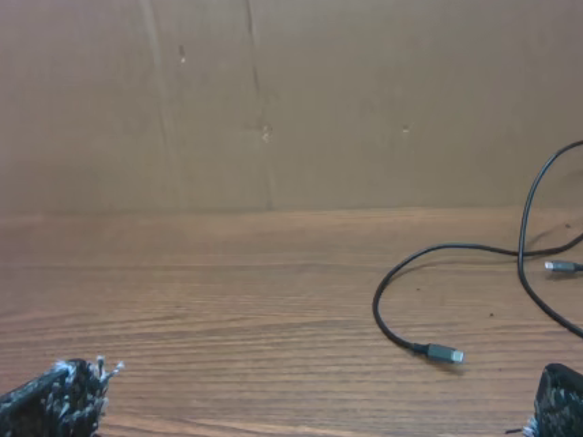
**Quick one: depth of the point at (x=380, y=142) in meters? Just the number.**
0.588

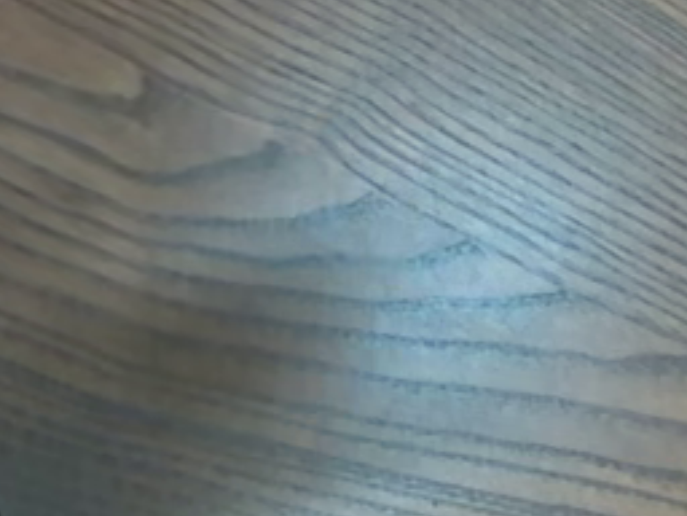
**Quick one: depth of the point at (x=664, y=119) in meters? Just the number.**
0.258

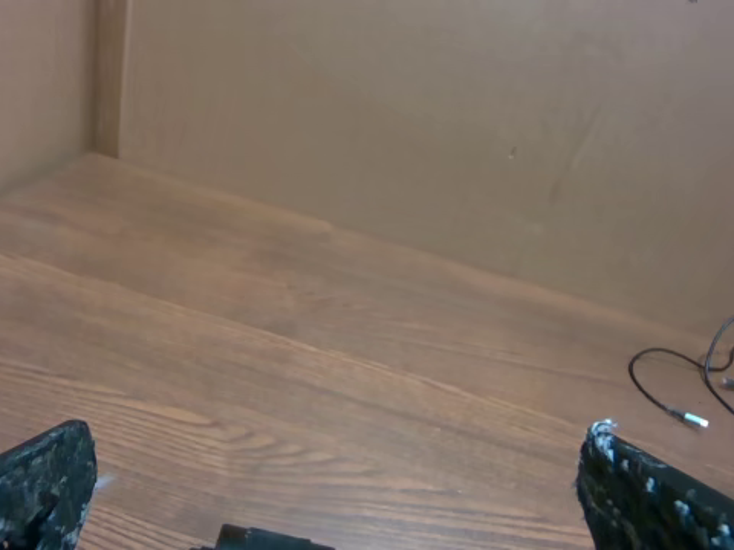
**Quick one: depth of the point at (x=716, y=423) in meters? Just the number.**
0.758

